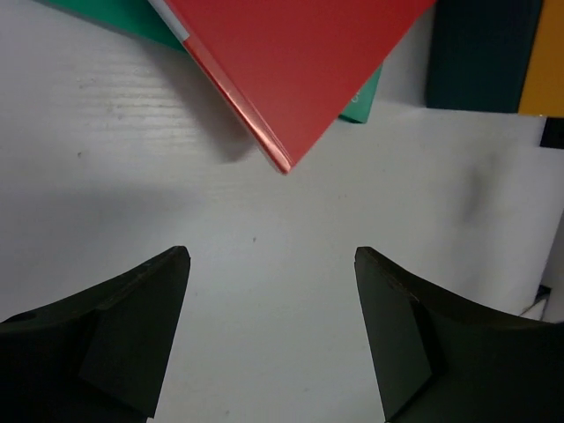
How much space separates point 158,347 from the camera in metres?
0.114

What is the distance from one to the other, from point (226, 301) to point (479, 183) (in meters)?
0.374

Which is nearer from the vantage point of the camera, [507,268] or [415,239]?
[415,239]

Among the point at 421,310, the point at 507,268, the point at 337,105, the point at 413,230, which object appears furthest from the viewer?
the point at 507,268

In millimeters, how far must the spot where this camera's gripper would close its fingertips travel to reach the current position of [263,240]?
107

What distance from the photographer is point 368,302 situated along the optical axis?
0.418ft

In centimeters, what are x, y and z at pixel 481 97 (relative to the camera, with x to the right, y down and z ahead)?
(16.4, -9.9, 28.3)

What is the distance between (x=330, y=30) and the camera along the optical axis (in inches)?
7.63

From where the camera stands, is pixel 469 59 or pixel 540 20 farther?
pixel 469 59

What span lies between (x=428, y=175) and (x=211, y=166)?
0.253 meters

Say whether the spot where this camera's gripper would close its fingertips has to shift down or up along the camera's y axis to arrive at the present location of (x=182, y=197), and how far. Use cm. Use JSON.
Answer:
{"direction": "up", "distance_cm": 2.7}

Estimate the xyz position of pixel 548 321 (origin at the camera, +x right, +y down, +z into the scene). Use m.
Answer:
(0.674, 0.268, 0.868)

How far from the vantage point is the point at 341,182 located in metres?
0.289

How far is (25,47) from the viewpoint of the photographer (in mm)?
145

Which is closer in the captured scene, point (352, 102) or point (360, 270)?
point (360, 270)

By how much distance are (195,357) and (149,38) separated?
206 millimetres

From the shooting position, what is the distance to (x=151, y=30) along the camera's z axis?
16.1 cm

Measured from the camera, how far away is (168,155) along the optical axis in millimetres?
195

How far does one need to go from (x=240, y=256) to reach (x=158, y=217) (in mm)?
67

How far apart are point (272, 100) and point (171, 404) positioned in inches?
8.77

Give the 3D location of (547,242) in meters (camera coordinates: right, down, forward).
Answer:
(0.568, 0.057, 0.733)

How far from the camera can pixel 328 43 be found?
195 millimetres

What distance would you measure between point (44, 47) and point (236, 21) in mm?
85

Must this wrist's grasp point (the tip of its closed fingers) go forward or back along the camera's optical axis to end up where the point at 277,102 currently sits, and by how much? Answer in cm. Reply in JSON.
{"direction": "forward", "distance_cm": 3.4}

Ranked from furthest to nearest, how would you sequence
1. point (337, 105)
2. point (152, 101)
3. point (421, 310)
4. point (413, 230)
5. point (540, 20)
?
point (413, 230) → point (540, 20) → point (337, 105) → point (152, 101) → point (421, 310)

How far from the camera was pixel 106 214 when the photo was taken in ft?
0.605

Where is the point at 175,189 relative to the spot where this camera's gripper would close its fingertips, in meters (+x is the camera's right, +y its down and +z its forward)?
(-0.059, -0.032, 0.055)
